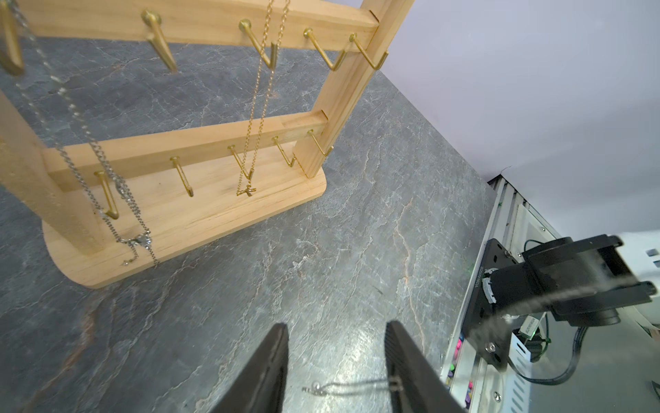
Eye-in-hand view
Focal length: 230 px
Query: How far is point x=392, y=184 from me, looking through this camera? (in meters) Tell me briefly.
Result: It's roughly 0.382 m from the lens.
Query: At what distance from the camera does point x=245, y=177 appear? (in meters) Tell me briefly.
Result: I'd say 0.259 m.
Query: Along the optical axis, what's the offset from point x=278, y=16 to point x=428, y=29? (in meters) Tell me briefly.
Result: It's 0.385 m farther away.
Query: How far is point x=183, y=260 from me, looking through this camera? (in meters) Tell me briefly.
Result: I'd say 0.212 m.
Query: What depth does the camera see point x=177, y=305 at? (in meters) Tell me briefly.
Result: It's 0.195 m away.
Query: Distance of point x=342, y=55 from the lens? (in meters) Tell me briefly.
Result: Close to 0.184 m.
